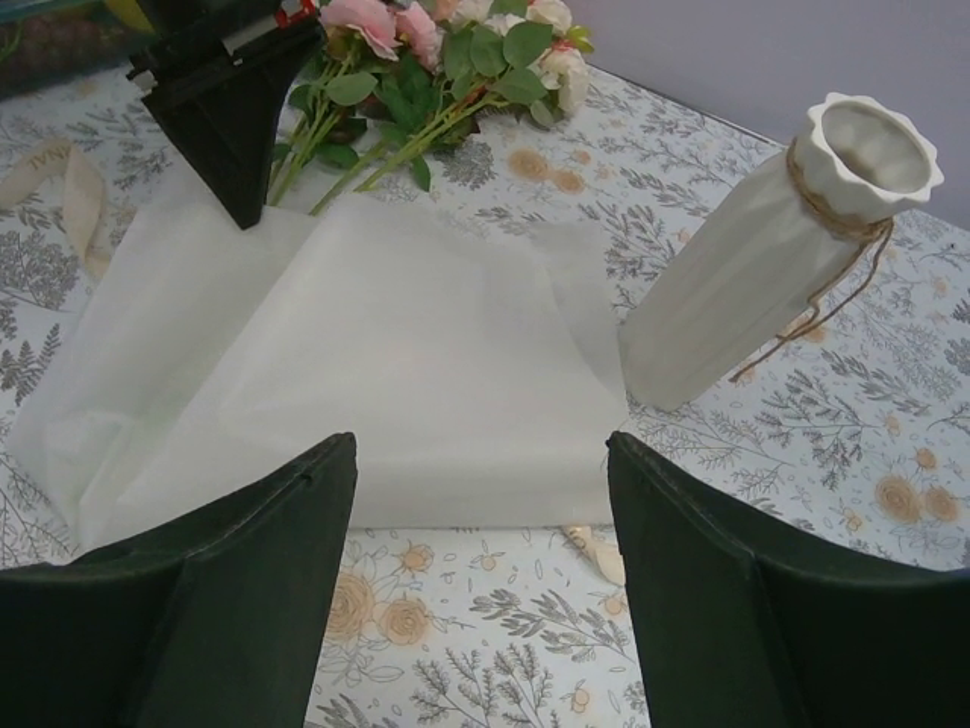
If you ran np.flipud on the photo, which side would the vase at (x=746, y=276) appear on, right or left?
right
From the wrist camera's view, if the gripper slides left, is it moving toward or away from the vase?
away from
